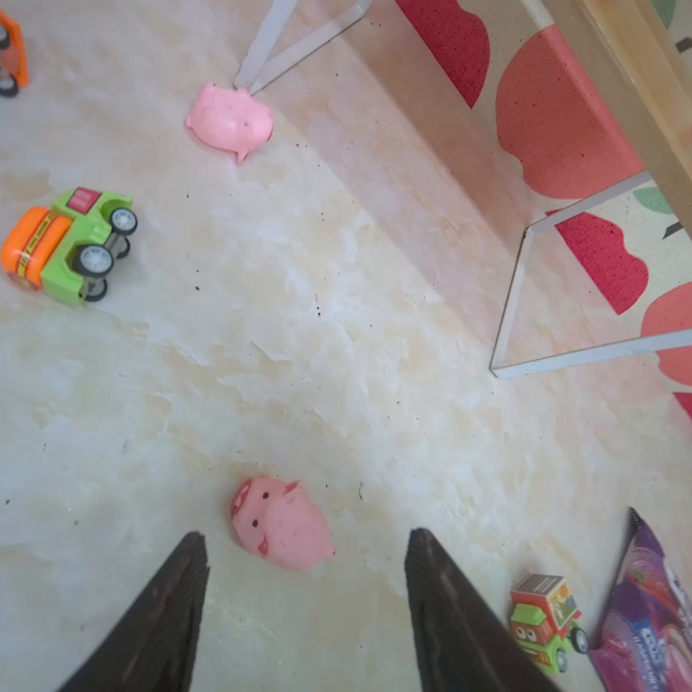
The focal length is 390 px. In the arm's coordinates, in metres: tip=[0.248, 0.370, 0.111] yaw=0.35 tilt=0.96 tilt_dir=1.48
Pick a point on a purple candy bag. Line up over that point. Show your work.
Purple candy bag: at (653, 654)
Spot straight below the gripper: (187, 523)
Error right in the image ≈ 0.355 m
Error up in the image ≈ -0.100 m
Image right, in the arm's axes = (cos(yaw), sin(yaw)) = (cos(0.35), sin(0.35)) = (0.939, 0.343)
Image up, in the arm's axes = (-sin(yaw), cos(yaw)) = (-0.343, 0.939)
Move = error right × image right + error up × image up = 0.355 × (0.939, 0.343) + (-0.100) × (-0.343, 0.939) = (0.368, 0.028) m
Goal = tip + move = (0.248, 0.370) + (0.368, 0.028) = (0.616, 0.398) m
Length of the move = √(0.368² + 0.028²) = 0.369 m
Lined up to begin with (within 0.02 m)? 0.369 ≥ 0.02, so no
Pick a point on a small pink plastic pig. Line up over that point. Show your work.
Small pink plastic pig: at (229, 121)
Spot straight below the gripper: (187, 523)
Error right in the image ≈ -0.005 m, ignoring height (the point only appears right of the landing spot because of the viewpoint)
Error up in the image ≈ 0.194 m
Image right, in the arm's axes = (cos(yaw), sin(yaw)) = (cos(0.35), sin(0.35)) = (0.939, 0.343)
Image up, in the arm's axes = (-sin(yaw), cos(yaw)) = (-0.343, 0.939)
Move = error right × image right + error up × image up = -0.005 × (0.939, 0.343) + 0.194 × (-0.343, 0.939) = (-0.071, 0.180) m
Goal = tip + move = (0.248, 0.370) + (-0.071, 0.180) = (0.177, 0.550) m
Length of the move = √((-0.071)² + 0.180²) = 0.193 m
Lined up to begin with (within 0.02 m)? 0.193 ≥ 0.02, so no
